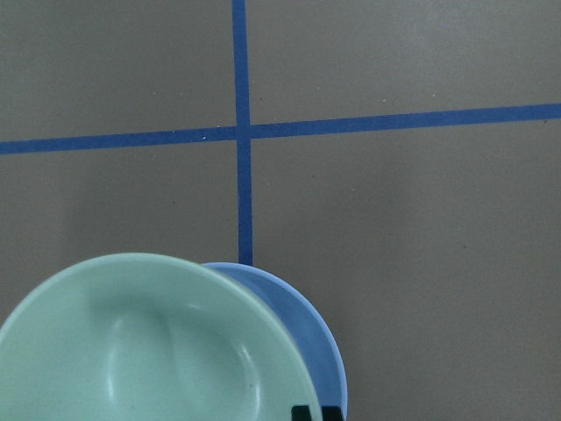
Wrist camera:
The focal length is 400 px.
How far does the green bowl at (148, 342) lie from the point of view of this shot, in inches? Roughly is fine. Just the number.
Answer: 8
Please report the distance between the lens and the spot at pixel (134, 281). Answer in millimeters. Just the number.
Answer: 184
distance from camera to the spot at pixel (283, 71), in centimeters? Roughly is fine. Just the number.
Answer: 29
